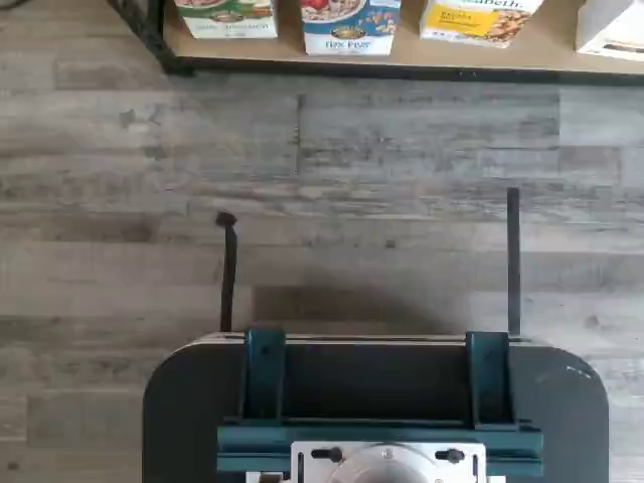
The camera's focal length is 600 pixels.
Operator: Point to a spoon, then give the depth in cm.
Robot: I'd need a view that shows the spoon, and this one doesn't.
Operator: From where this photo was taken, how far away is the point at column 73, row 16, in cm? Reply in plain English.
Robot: Looks like 100.5 cm.
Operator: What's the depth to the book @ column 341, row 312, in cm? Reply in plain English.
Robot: The camera can't see the book from here.
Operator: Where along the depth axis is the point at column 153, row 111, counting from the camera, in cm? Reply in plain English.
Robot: About 99.8 cm from the camera.
